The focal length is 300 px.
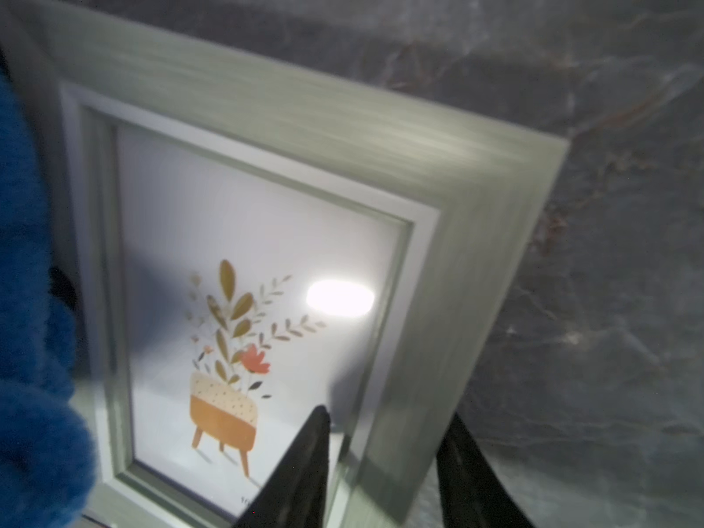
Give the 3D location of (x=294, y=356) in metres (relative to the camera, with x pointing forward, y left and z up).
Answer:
(0.095, 0.018, -0.027)

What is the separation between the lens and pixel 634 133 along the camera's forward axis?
57 mm

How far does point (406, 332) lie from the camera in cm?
7.5

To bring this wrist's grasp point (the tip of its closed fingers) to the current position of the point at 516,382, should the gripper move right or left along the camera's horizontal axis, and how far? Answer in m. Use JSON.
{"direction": "right", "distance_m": 0.034}

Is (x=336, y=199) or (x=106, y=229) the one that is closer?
(x=336, y=199)

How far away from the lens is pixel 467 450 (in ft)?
0.22

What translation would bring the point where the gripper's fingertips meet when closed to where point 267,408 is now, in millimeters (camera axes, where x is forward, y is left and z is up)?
(10, 42, 4)

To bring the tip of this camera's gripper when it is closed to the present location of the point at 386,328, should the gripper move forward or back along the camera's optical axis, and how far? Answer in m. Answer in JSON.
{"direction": "back", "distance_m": 0.018}

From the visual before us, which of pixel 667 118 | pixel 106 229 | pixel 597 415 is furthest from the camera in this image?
pixel 106 229

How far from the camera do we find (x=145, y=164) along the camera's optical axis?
0.306 feet

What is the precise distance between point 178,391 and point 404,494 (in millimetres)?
87

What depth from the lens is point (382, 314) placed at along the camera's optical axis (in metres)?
0.08

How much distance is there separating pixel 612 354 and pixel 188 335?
0.420 feet

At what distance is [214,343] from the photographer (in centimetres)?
10.5

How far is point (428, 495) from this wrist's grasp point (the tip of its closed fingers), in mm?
29

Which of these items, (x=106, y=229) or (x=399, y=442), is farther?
(x=106, y=229)

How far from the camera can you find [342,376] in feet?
0.30

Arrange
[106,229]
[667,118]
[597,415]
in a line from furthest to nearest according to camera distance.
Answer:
1. [106,229]
2. [597,415]
3. [667,118]

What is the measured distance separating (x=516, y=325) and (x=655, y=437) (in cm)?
4.5

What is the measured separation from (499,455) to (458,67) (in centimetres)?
10.3

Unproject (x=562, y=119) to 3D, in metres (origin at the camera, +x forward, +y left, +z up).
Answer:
(0.061, -0.046, 0.030)

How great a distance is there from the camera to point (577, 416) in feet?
0.25

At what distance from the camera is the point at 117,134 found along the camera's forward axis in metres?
0.09

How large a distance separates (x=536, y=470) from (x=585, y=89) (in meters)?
0.10

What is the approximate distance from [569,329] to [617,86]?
0.05 meters

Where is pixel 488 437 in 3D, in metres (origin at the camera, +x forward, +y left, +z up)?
(0.089, -0.043, -0.050)

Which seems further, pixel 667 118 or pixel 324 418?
pixel 324 418
